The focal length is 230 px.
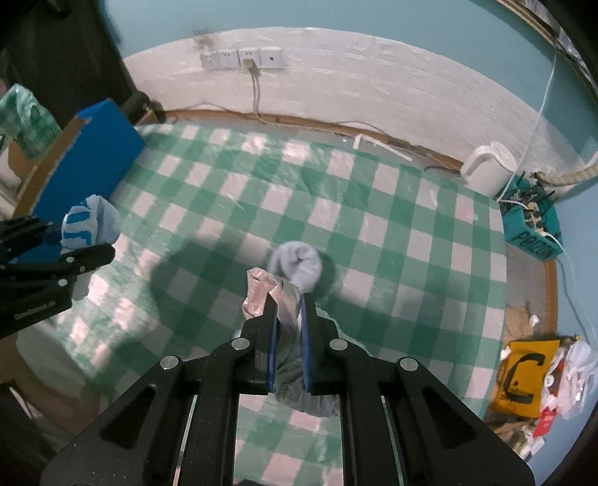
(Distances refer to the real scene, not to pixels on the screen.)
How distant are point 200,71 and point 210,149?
2.373ft

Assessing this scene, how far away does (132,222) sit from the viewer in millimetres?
266

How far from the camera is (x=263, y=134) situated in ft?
0.96

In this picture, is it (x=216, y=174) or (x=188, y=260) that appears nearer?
(x=188, y=260)

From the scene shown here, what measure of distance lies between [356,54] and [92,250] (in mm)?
764

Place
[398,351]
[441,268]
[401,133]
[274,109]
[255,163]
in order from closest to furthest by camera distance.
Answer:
[398,351] < [441,268] < [255,163] < [401,133] < [274,109]

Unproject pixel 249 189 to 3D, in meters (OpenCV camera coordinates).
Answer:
(-0.050, -0.066, 0.280)

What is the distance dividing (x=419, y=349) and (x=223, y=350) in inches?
8.41

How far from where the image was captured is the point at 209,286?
0.789 feet

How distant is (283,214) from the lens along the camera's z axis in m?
0.27

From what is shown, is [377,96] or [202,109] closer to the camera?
[377,96]

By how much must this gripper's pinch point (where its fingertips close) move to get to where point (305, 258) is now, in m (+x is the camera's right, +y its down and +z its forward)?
(0.013, -0.022, 0.078)

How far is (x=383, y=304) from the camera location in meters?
0.22

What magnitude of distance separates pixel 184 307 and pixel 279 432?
16.6 cm

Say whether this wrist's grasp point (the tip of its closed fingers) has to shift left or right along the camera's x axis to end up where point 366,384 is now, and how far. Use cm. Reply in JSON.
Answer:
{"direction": "right", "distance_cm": 2.1}

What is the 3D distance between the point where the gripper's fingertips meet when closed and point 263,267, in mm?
122

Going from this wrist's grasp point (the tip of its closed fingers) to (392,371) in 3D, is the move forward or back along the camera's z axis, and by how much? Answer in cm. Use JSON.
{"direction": "back", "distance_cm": 6.6}

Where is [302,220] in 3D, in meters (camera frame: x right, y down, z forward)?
(0.016, -0.025, 0.263)

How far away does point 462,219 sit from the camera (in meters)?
0.23

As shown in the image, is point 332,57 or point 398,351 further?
point 332,57

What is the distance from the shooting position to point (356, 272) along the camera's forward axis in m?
0.24

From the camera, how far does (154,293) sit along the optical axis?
235mm

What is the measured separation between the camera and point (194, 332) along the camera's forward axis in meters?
0.22

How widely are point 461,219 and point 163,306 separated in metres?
0.38

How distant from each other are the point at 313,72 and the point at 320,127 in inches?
9.17

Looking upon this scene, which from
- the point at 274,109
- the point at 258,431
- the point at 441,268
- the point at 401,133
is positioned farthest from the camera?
the point at 274,109

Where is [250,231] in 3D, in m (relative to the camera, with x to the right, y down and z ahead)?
(-0.045, -0.013, 0.263)
